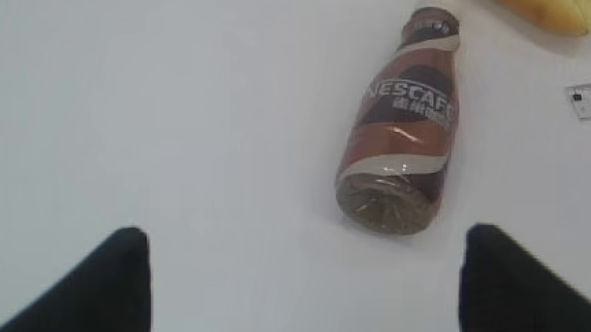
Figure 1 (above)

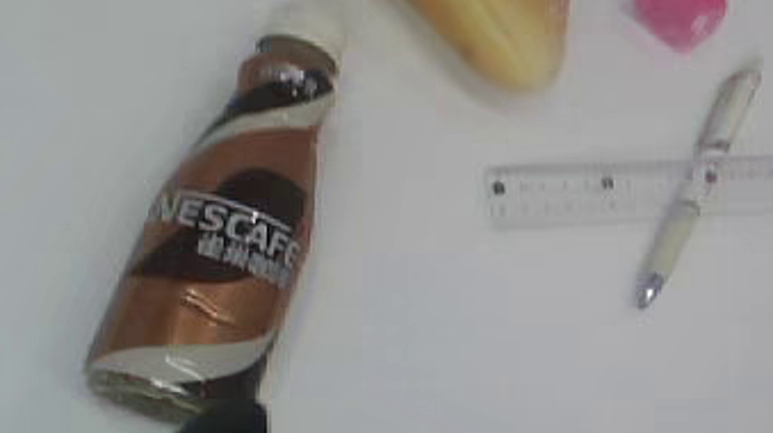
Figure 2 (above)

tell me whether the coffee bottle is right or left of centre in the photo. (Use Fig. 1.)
right
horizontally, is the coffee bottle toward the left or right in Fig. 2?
left
